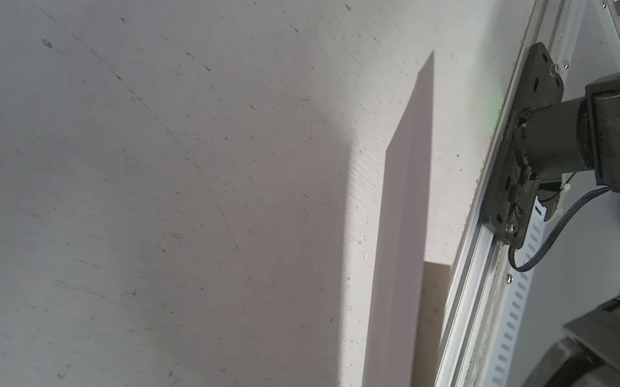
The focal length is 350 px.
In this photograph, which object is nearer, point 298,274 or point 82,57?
point 82,57

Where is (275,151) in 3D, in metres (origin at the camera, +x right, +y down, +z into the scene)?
(-0.017, -0.021, 0.199)

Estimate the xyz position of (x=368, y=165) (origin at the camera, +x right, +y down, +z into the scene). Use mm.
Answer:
(41, -17, 236)

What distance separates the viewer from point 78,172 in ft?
0.504

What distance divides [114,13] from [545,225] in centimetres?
41.7

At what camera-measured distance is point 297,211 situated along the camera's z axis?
0.207 metres

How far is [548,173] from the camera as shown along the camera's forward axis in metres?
0.299

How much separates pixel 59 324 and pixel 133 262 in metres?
0.032

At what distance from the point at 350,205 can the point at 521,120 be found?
0.204m

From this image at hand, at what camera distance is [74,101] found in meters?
0.154

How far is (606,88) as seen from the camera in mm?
236

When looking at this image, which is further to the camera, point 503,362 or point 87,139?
point 503,362

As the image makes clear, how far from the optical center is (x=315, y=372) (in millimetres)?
210

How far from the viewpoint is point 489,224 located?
0.299 metres

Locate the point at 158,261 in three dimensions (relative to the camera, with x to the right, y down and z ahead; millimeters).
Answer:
(-67, 30, 167)

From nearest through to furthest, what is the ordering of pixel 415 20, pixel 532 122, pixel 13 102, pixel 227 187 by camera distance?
pixel 13 102, pixel 227 187, pixel 415 20, pixel 532 122

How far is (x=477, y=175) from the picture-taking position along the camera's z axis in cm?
29.7

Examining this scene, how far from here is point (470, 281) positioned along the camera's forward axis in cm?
29.8

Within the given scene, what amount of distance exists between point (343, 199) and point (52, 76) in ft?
0.478

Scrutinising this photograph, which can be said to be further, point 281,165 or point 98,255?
point 281,165

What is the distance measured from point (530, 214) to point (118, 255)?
0.355 m

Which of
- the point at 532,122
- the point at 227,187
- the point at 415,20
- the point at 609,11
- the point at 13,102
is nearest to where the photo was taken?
the point at 13,102

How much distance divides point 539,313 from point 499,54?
0.274 m
